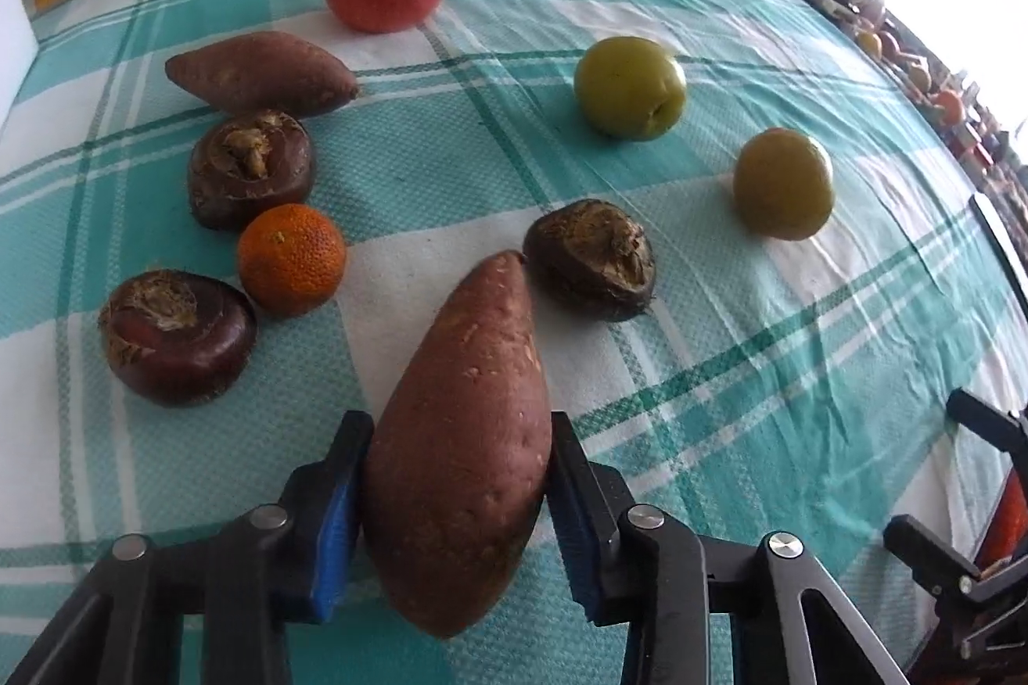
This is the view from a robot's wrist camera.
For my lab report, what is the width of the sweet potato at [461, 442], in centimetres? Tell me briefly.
Looks like 3.6 centimeters.
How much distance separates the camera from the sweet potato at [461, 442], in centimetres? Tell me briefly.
Looks like 8.9 centimeters.
